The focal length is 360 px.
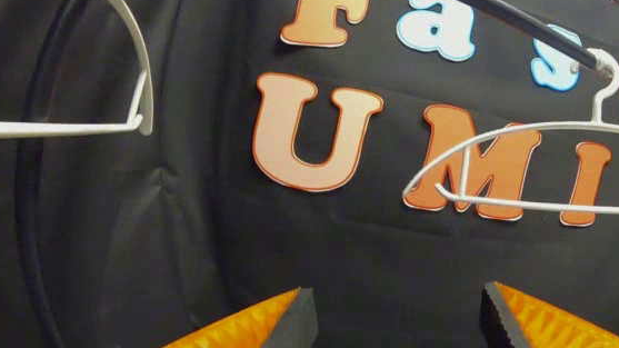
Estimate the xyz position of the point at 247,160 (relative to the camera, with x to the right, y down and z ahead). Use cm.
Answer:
(-16.3, -3.6, 91.8)

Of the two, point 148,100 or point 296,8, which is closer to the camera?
point 148,100

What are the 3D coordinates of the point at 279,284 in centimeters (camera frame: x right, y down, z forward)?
(-9.3, 33.7, 92.6)

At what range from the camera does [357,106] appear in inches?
34.64

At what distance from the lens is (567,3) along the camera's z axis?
801mm

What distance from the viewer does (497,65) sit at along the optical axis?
842 mm

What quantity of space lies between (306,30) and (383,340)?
0.98 meters

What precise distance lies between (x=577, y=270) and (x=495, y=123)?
0.56 metres

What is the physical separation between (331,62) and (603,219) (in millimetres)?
940

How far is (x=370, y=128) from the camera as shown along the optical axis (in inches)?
34.89

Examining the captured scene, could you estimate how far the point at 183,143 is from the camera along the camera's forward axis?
2.980ft

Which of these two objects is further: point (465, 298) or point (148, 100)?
point (465, 298)

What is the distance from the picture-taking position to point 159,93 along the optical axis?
861 mm

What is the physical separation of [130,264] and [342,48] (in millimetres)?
825

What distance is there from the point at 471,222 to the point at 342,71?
0.56 metres

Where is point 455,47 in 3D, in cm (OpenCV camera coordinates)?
(38.6, -39.0, 84.6)

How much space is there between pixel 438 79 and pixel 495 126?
21.2cm

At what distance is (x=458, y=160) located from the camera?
2.765ft

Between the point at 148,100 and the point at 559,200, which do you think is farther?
the point at 559,200

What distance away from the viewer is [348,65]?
0.88 meters

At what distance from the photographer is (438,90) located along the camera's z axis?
2.821ft
